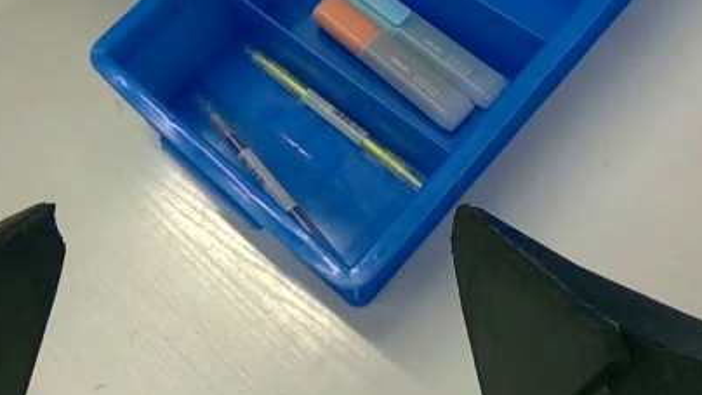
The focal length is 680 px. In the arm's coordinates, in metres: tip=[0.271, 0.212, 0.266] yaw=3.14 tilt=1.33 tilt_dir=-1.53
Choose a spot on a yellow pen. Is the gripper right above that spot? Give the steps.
Yellow pen: pixel (271, 68)
Where the gripper would land: (345, 367)
Offset right in the picture ≈ -0.038 m
Offset up in the picture ≈ 0.180 m
Picture right, in the arm's axes = (cos(yaw), sin(yaw)) = (cos(3.14), sin(3.14)) = (-1.000, 0.002)
Picture up, in the arm's axes = (-sin(yaw), cos(yaw)) = (-0.002, -1.000)
Move = offset right × picture right + offset up × picture up = -0.038 × (-1.000, 0.002) + 0.180 × (-0.002, -1.000) = (0.038, -0.180) m
Target = tip + move = (0.271, 0.212) + (0.038, -0.180) = (0.309, 0.032) m
Length of the move = √(0.038² + (-0.180)²) = 0.184 m
Lined up (within 0.02 m)? 0.184 ≥ 0.02, so no
